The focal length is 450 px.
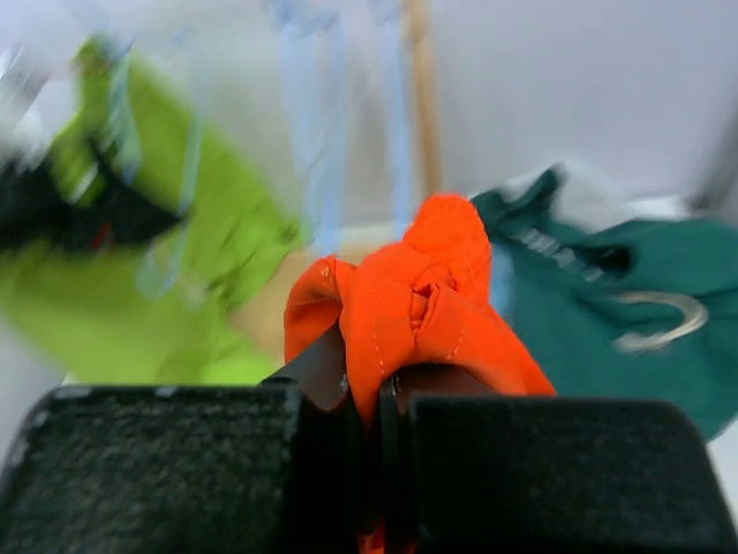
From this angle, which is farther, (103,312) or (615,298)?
(615,298)

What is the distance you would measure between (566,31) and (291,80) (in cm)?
39.2

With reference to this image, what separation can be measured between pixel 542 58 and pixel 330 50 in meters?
0.302

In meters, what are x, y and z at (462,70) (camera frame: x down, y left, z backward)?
(-0.276, -0.115, -0.648)

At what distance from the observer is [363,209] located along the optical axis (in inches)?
32.61

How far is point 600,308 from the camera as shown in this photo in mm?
541

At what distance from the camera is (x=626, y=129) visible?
0.713 m

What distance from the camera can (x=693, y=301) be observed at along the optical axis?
52.5 centimetres

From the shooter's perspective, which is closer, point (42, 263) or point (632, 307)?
point (42, 263)

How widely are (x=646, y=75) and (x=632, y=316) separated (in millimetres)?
370

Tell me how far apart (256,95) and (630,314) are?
1.968 feet

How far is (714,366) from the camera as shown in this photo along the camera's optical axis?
506 millimetres

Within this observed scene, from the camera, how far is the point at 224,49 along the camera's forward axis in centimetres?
62.7

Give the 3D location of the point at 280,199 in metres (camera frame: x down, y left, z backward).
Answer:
(-0.115, 0.187, -0.812)

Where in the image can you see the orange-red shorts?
(427, 294)

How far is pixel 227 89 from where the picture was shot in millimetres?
668

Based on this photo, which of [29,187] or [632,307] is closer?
[29,187]

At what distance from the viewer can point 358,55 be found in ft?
2.083
